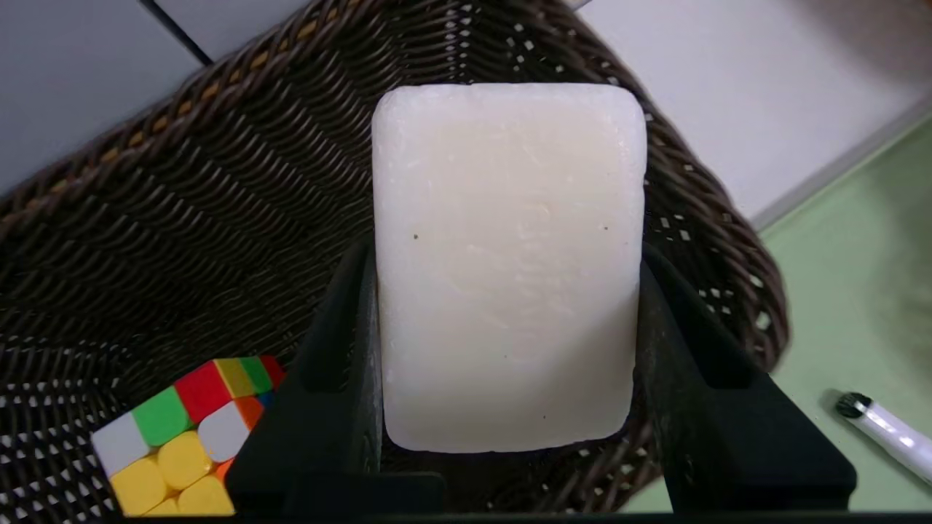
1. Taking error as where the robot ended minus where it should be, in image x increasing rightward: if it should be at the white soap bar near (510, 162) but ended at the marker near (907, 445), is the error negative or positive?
positive
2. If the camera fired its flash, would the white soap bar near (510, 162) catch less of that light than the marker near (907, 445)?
no
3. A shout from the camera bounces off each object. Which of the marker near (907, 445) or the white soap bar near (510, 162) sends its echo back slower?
the marker
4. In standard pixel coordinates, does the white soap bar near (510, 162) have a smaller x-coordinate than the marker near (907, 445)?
yes
